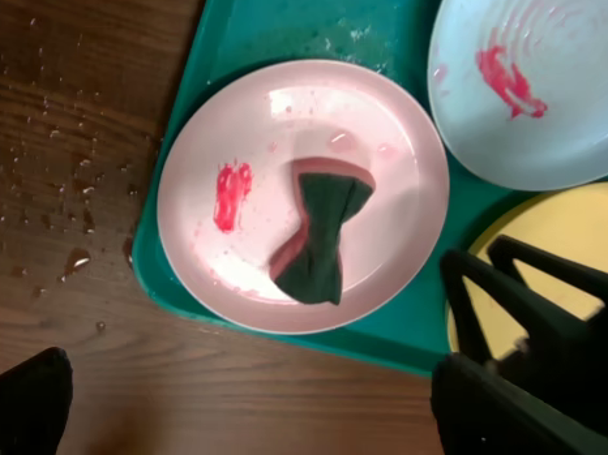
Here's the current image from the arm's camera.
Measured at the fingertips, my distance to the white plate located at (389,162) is 218 mm.
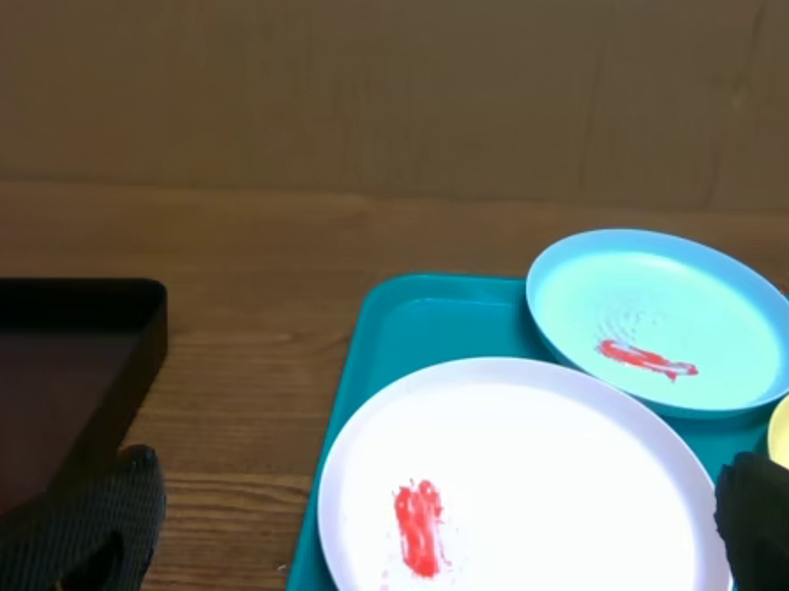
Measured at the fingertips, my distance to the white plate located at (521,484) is 211 mm.
